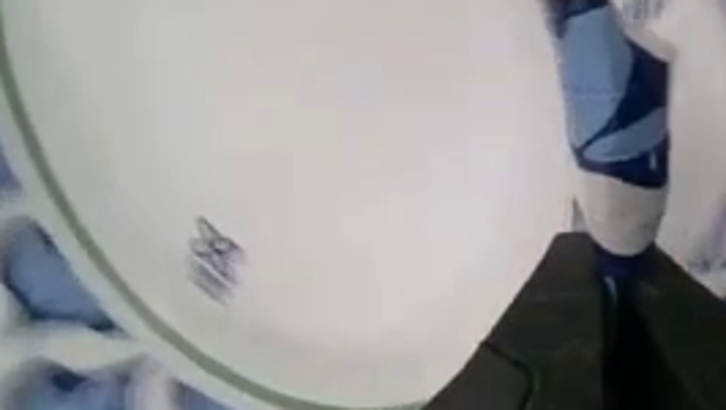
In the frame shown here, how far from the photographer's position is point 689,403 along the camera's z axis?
0.212 ft

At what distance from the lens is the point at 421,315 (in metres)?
0.142

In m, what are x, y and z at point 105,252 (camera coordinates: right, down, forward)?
(-0.048, 0.009, 0.183)

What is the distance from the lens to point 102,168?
17.9 centimetres

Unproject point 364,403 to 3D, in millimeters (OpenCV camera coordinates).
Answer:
(1, 33, 153)

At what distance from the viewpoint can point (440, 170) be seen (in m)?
0.133

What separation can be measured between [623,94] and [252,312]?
9.6 centimetres

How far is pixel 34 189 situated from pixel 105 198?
15 mm

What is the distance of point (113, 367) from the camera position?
0.597 ft

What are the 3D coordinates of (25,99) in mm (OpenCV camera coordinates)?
(-63, -21, 181)

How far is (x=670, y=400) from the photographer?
7.0 centimetres

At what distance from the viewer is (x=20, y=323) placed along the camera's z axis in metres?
0.186

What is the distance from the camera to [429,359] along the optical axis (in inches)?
5.62

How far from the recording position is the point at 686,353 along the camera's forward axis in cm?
7.1
